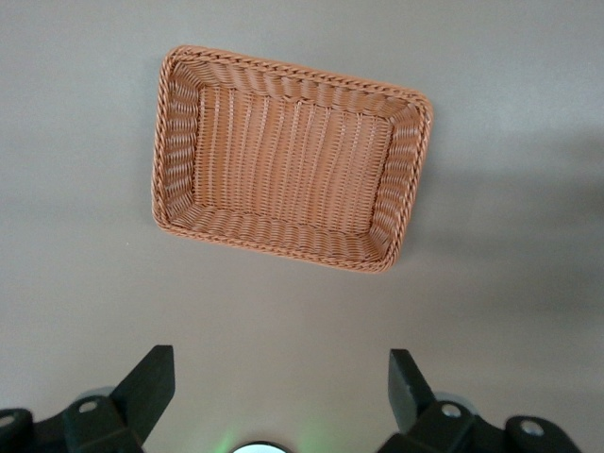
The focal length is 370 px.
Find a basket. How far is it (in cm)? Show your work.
Position in the image: (284, 159)
Edge pixels: (156, 134), (416, 186)
Apparent span = √((416 - 156)² + (186 - 134)²) = 265 px
Actual span ≈ 34.4 cm
Distance = focal length × actual span / apparent span = 370 × 34.4 / 265 = 48.0 cm
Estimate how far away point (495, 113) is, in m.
0.505
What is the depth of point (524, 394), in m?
0.626
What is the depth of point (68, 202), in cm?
56.4
